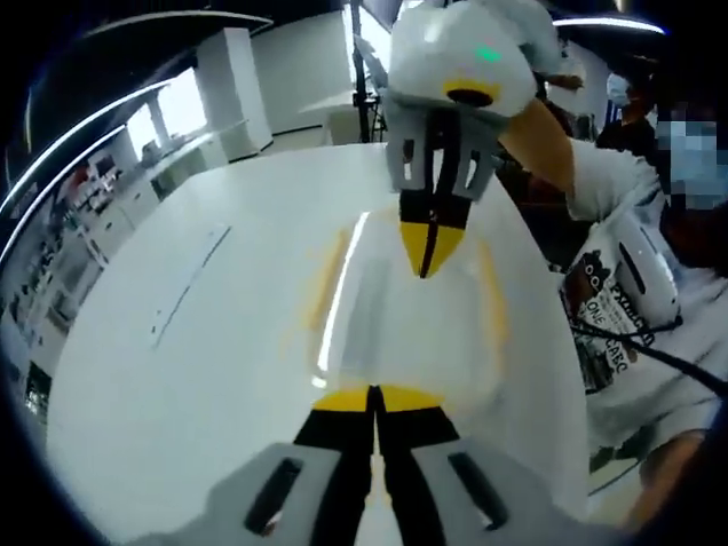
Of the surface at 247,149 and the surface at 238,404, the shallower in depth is the surface at 238,404.
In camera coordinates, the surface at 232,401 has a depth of twenty-one centimetres.
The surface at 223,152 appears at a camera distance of two hundred forty-nine centimetres.
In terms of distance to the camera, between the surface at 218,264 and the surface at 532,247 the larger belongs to the surface at 218,264.
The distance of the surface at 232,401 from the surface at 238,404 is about one centimetre.
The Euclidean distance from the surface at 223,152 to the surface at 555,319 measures three hundred forty-eight centimetres.
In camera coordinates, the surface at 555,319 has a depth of twenty-two centimetres.
